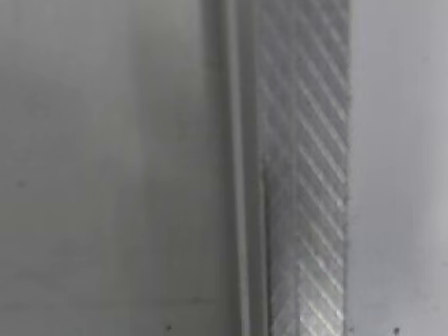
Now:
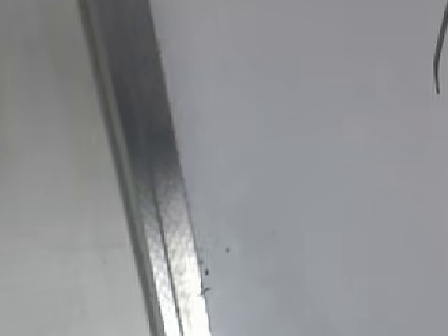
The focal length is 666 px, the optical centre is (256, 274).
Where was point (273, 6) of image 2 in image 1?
out of view
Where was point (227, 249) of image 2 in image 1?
[391, 313]
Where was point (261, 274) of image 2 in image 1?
out of view
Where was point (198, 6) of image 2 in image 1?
out of view
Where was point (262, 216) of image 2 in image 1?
out of view
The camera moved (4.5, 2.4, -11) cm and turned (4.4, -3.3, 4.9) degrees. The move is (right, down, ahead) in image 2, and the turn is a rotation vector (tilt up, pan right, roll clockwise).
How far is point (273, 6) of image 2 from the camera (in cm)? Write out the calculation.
In image 1: out of view, so can't triangulate
Depth ~ 22.2 cm
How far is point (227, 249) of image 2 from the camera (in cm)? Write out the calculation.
In image 1: (391, 313)
Lens distortion: small
With the camera's turn undone = (391, 313) rotated by (-4.4, 3.3, -4.9) degrees = (438, 352)
Parallax in x = 438 - 227 = 211 px
Pixels from centre = 438 - 256 = 182 px
Depth = (focal length * move right - pixels from centre * move ahead) / parallax = (666 * 4.5 - 182 * (-11)) / 211 = (2997 - (-2002)) / 211 = 4999 / 211 = 23.7 cm
